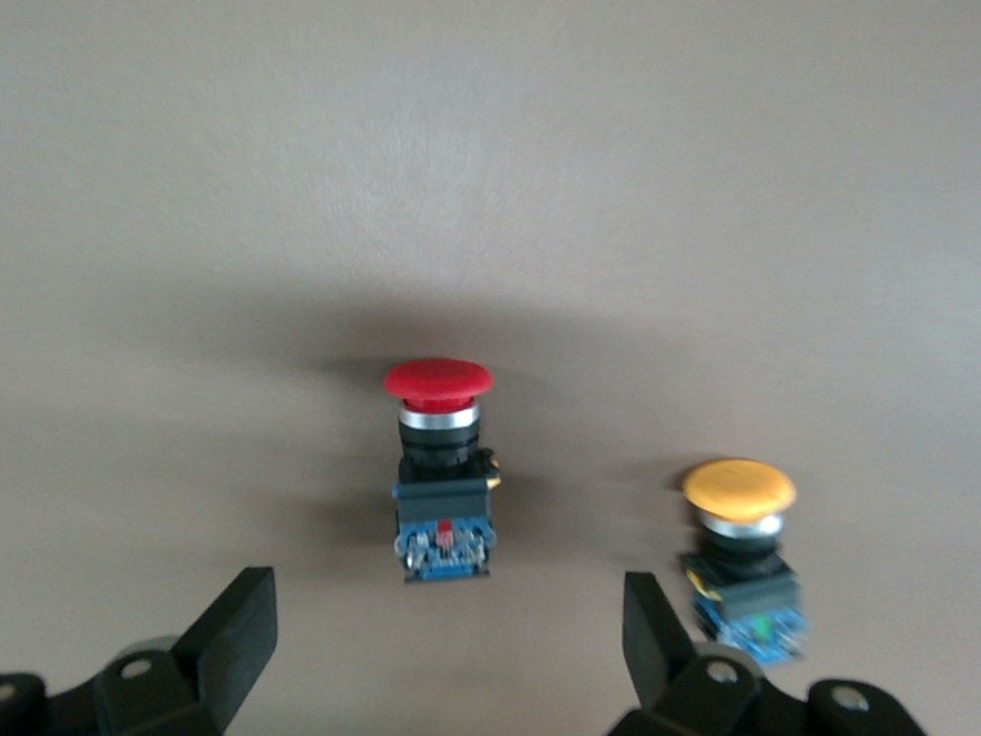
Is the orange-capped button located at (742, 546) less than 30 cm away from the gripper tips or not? Yes
